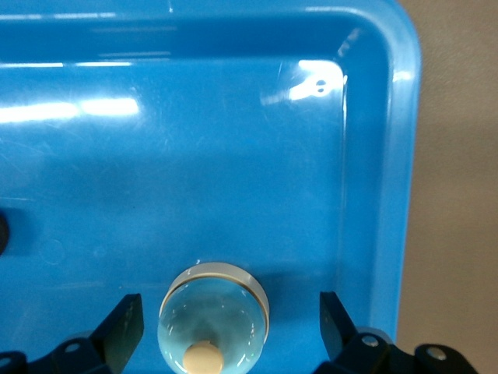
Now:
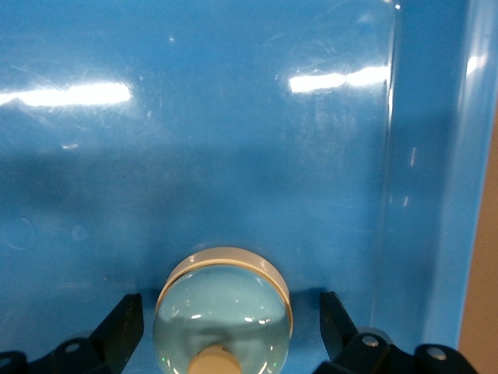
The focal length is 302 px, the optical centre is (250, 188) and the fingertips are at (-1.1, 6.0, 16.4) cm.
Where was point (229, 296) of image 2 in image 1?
[216, 302]
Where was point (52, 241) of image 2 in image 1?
[78, 258]
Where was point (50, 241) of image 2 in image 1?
[77, 258]
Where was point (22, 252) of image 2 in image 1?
[55, 267]
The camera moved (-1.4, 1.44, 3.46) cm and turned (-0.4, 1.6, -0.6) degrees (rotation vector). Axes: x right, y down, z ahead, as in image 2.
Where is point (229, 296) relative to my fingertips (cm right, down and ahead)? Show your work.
Match in image 1: (216, 302)
Lens distortion: small
Corrected for the turn = (216, 302) rotated by (0.4, -1.6, 0.6) degrees = (206, 300)
Parallax in x = 206 - 229 = -23 px
Pixels from centre = 206 - 250 = -44 px
Depth = (focal length * move right - pixels from centre * move ahead) / parallax = (302 * (-1.4) - (-44) * 3.46) / (-23) = (-422.8 - (-152.24)) / (-23) = -270.56 / (-23) = 11.8 cm
Right of the camera = (x - centre x) * depth / focal length = (229 - 250) * 11.8 / 302 = -0.8 cm
Down from the camera = (y - centre y) * depth / focal length = (296 - 188) * 11.8 / 302 = 4.2 cm
From the fingertips = (right, down, depth) - fingertips = (-0.8, 4.2, 11.8) - (-1.1, 6.0, 16.4) = (0.3, -1.8, -4.6) cm
Between the fingers? no
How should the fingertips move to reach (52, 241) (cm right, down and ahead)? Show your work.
Match in image 1: (78, 258)
Lens distortion: small
Corrected for the turn = (78, 258) rotated by (0.4, -1.6, 0.6) degrees = (66, 255)
Parallax in x = 66 - 52 = 14 px
Pixels from centre = 66 - 250 = -184 px
Depth = (focal length * move right - pixels from centre * move ahead) / parallax = (302 * (-1.4) - (-184) * 3.46) / 14 = (-422.8 - (-636.64)) / 14 = 213.84 / 14 = 15.3 cm
Right of the camera ≈ -10.2 cm
Down from the camera ≈ 2.8 cm
From the fingertips = (right, down, depth) - fingertips = (-10.2, 2.8, 15.3) - (-1.1, 6.0, 16.4) = (-9.1, -3.2, -1.1) cm
Between the fingers? no
